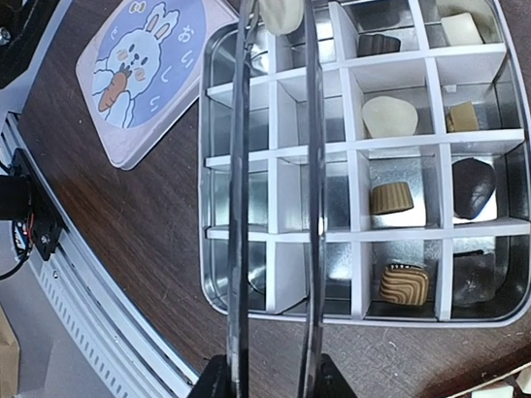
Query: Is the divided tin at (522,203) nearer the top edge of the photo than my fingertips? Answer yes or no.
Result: Yes.
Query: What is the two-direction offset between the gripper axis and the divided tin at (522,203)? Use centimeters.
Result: right: 13.2, then up: 2.7
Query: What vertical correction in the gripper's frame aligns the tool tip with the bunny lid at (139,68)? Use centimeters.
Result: up: 8.0
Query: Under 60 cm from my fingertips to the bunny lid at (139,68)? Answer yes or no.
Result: Yes.
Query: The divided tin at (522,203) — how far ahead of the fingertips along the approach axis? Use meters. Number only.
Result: 0.060
